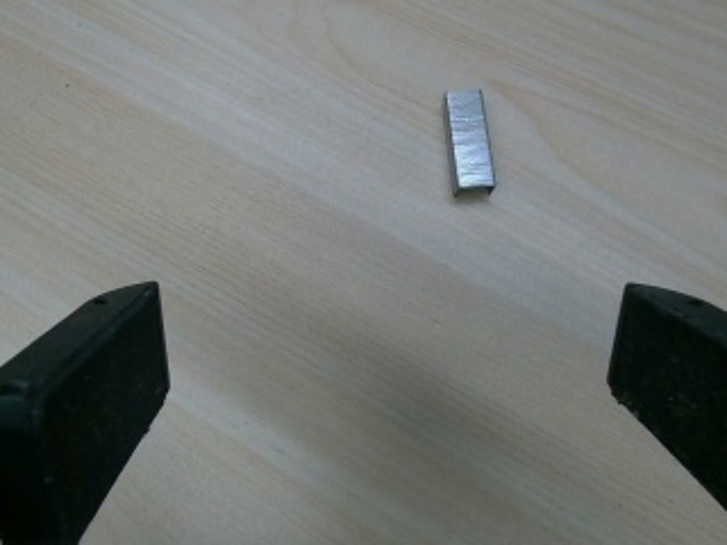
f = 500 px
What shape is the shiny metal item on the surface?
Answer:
A narrow rectangular strip
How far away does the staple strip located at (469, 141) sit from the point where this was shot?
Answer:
0.164 m.
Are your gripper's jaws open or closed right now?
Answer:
They are open, with a wide gap between them.
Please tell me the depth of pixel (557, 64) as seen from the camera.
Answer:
0.180 m.
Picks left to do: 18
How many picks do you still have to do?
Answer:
I have 18 picks left to do.
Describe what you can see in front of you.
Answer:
I see a light wood-grain surface with a small strip of silver staples lying on it towards the top right. My two black gripper fingers show at the lower left and right edges. The rest of the surface looks clear.
